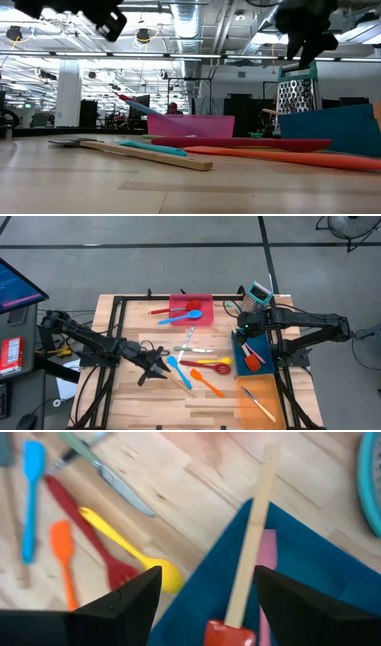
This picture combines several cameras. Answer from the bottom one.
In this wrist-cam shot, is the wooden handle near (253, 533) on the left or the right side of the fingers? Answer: right
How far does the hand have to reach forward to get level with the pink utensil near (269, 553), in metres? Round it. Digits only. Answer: 0.14
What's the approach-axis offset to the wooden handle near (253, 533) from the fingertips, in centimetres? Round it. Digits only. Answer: 10
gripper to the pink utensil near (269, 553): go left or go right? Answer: right
